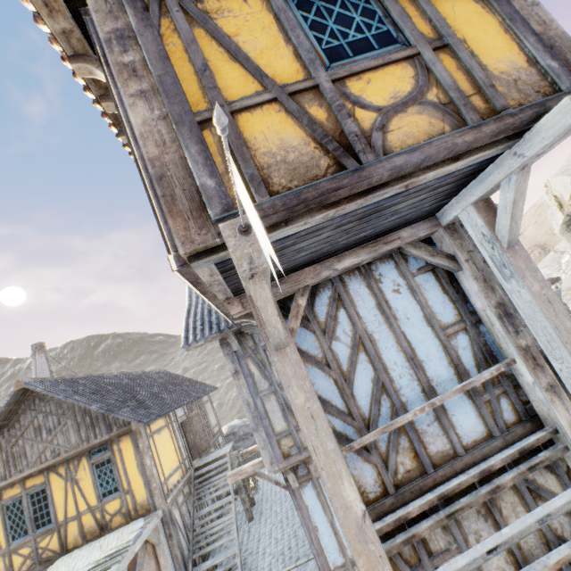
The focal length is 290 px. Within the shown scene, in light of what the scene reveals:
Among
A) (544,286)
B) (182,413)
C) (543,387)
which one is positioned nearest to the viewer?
(544,286)

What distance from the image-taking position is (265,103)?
2.35m

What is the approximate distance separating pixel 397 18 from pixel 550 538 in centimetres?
574

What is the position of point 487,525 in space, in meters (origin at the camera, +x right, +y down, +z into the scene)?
(2.33, 2.78, 3.30)

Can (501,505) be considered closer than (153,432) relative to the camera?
Yes

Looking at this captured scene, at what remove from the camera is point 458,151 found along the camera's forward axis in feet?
7.75

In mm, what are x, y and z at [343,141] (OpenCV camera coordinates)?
(470, -1158, 2295)

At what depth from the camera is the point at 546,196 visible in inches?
1361

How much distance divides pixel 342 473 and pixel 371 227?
8.15ft

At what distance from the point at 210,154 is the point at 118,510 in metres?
12.8

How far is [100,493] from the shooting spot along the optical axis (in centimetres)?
996

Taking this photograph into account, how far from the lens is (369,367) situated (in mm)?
3701

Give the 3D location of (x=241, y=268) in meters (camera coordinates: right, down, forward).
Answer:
(-0.32, -0.12, 2.07)

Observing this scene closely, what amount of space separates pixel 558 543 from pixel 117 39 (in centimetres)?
686

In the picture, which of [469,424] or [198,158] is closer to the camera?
[198,158]

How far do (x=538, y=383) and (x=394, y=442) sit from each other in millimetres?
1822

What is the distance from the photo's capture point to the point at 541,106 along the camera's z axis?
94.6 inches

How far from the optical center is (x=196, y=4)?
2615 mm

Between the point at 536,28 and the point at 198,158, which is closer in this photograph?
the point at 198,158

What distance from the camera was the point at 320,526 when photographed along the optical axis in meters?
6.07

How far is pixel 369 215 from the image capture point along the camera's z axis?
2.86m

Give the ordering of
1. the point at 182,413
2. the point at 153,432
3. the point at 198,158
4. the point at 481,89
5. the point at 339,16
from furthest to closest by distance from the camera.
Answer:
1. the point at 182,413
2. the point at 153,432
3. the point at 339,16
4. the point at 481,89
5. the point at 198,158

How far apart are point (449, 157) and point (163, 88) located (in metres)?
2.42
